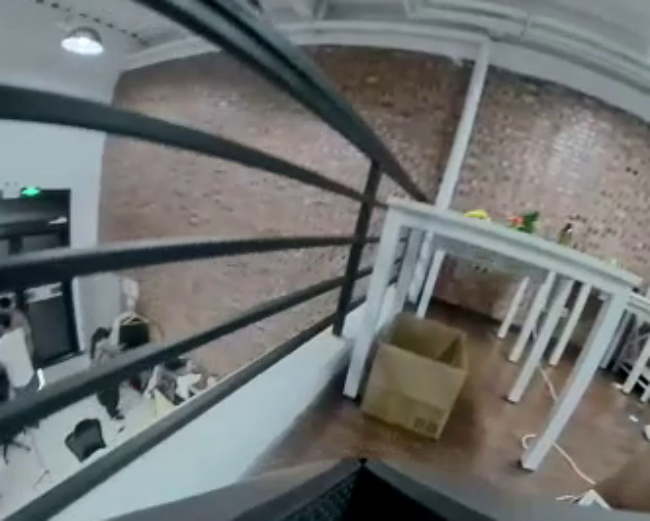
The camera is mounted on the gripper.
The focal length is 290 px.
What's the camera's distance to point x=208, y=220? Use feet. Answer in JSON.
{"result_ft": 11.2}
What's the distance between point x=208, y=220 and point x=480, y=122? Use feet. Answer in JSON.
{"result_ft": 9.6}
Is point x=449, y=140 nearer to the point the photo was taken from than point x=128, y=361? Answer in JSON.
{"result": false}
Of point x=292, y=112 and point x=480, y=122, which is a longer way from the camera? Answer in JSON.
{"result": "point x=292, y=112"}
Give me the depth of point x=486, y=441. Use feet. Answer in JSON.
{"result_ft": 2.7}
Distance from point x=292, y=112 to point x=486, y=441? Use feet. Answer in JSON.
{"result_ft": 10.3}
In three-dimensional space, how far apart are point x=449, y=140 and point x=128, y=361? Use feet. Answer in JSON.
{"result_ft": 8.8}
